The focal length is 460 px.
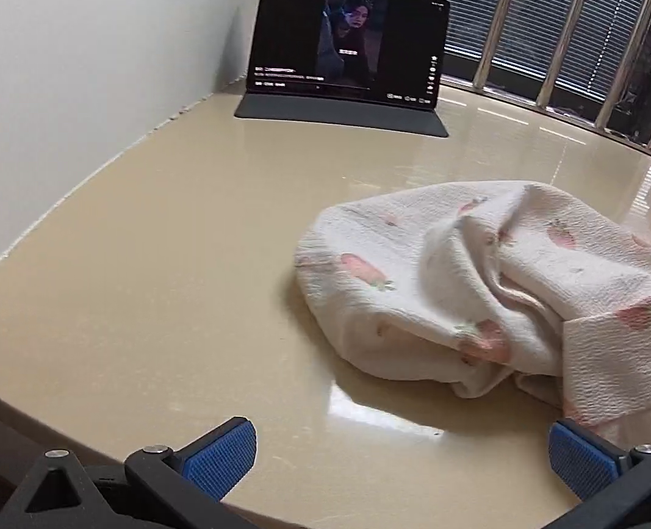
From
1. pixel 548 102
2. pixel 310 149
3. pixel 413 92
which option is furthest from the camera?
pixel 548 102

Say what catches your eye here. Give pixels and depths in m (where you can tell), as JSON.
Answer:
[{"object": "metal window railing", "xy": [572, 0]}, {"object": "beige table", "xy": [146, 250], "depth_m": 0.342}, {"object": "tablet playing video", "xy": [347, 44], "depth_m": 0.615}]

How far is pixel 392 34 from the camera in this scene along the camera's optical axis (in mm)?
612

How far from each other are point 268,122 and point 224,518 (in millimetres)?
534

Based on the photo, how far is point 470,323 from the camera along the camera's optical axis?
24.6 centimetres

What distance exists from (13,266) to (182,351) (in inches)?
7.37

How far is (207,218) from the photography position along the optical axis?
38.0 centimetres

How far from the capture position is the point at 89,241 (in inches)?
13.60

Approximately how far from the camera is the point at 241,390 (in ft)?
0.83

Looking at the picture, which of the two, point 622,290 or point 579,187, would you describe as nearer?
point 622,290

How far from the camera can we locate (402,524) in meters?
0.20

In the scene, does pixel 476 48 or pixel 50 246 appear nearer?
pixel 50 246

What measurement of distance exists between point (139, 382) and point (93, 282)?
10.4cm

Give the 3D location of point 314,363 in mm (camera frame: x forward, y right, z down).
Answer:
(272, -7, 59)

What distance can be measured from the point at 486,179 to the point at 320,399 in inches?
13.92

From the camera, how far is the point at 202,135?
510 millimetres

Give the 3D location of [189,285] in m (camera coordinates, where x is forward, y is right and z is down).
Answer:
(0.316, -0.098, 0.013)

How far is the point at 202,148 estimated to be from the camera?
1.590ft
